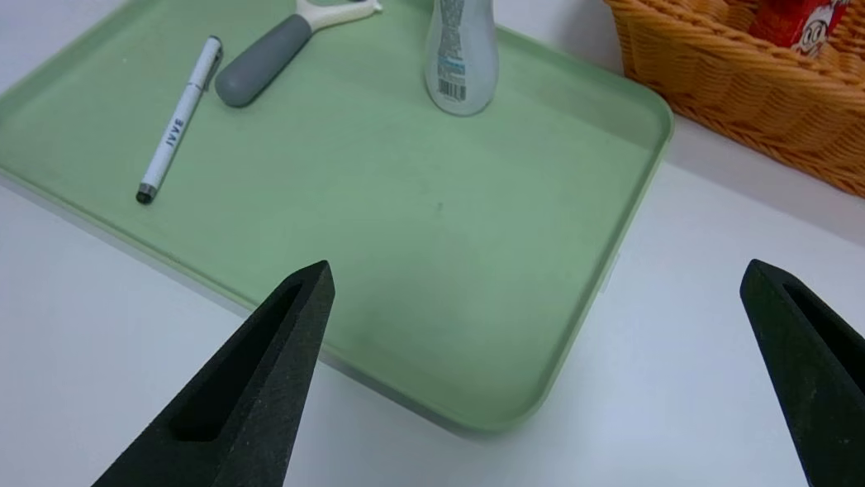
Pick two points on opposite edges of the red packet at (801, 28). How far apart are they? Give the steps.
Actual span ≈ 5.5 cm
Endpoints: (749, 28), (834, 28)
Apparent span = 834 − 749 = 85 px
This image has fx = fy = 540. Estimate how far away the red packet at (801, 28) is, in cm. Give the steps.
Depth = focal length × actual span / apparent span = 540 × 5.5 / 85 = 34.9 cm
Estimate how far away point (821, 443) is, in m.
0.088
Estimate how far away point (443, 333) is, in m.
0.295
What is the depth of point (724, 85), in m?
0.330
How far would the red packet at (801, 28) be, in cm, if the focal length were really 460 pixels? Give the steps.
Depth = focal length × actual span / apparent span = 460 × 5.5 / 85 = 29.8 cm
